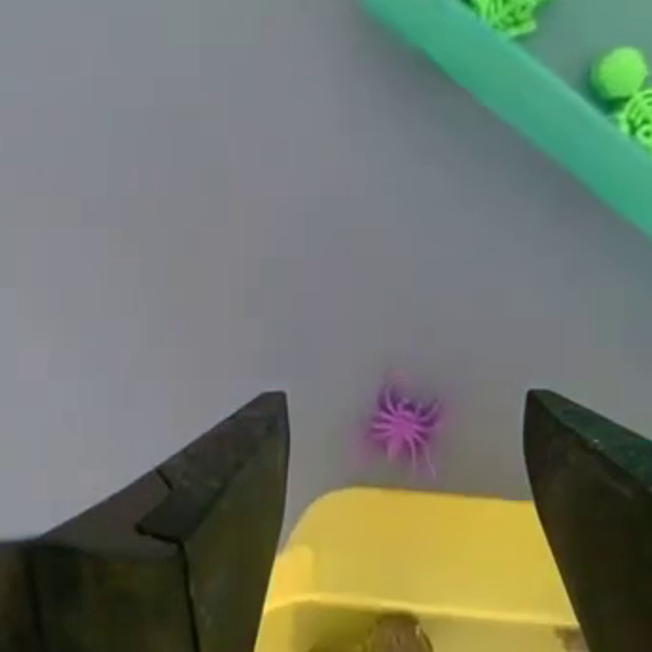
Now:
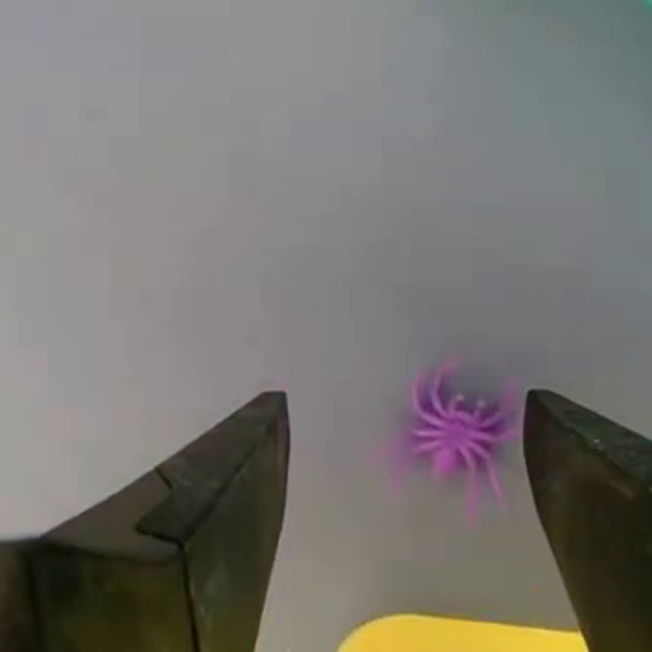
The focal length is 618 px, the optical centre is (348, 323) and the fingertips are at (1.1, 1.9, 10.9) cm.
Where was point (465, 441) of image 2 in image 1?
[410, 432]
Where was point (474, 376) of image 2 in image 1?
[416, 385]
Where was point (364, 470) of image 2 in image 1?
[337, 453]
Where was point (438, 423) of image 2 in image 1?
[391, 419]
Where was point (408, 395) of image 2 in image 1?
[366, 397]
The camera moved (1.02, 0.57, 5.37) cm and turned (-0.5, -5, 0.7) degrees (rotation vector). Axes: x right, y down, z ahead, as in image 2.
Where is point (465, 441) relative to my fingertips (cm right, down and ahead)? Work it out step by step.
Same point in image 1: (410, 432)
Lens distortion: small, but the parallax is too slight for a reliable depth
Depth by eye ~ 13.3 cm
Right of the camera = (x - centre x) * depth / focal length = (465 - 348) * 13.3 / 618 = 2.5 cm
Down from the camera = (y - centre y) * depth / focal length = (441 - 323) * 13.3 / 618 = 2.5 cm
From the fingertips = (right, down, depth) - fingertips = (2.5, 2.5, 13.3) - (1.1, 1.9, 10.9) = (1.4, 0.6, 2.4) cm
If I closed now, would that point be between the fingertips? no
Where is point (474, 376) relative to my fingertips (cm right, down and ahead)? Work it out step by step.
Same point in image 1: (416, 385)
Lens distortion: small
With the camera's turn undone = (416, 385) rotated by (0.5, 5, -0.7) degrees = (472, 379)
Disparity in y = 379 - 376 = 3 px, too small to triangulate
Depth by eye ~ 13.1 cm
Right of the camera = (x - centre x) * depth / focal length = (474 - 348) * 13.1 / 618 = 2.7 cm
Down from the camera = (y - centre y) * depth / focal length = (376 - 323) * 13.1 / 618 = 1.1 cm
From the fingertips = (right, down, depth) - fingertips = (2.7, 1.1, 13.1) - (1.1, 1.9, 10.9) = (1.6, -0.8, 2.2) cm
If I closed now, would that point be between the fingertips? no
